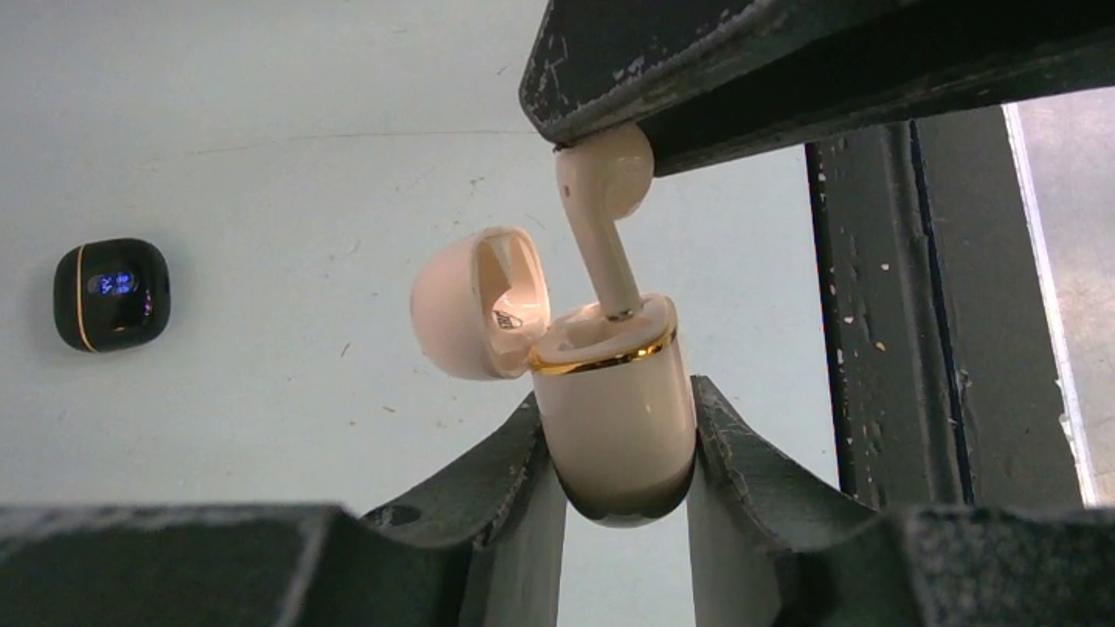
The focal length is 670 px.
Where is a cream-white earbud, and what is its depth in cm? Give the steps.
Position in the image: (599, 356)
Endpoints: (431, 359), (676, 317)
Size in the image = sqrt((676 - 431)^2 + (359 - 317)^2) = 249 px
Actual size: about 3.5 cm
Distance = focal length * actual size / size in the image = 670 * 3.5 / 249 = 9.4 cm
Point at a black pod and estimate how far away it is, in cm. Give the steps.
Position in the image: (110, 275)
Endpoints: (112, 239), (112, 349)
Size in the image = 349 - 239 = 110 px
Actual size: about 5.2 cm
Distance = focal length * actual size / size in the image = 670 * 5.2 / 110 = 31.7 cm
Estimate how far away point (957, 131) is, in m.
0.391
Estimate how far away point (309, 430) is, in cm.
31.3
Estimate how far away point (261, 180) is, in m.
0.347
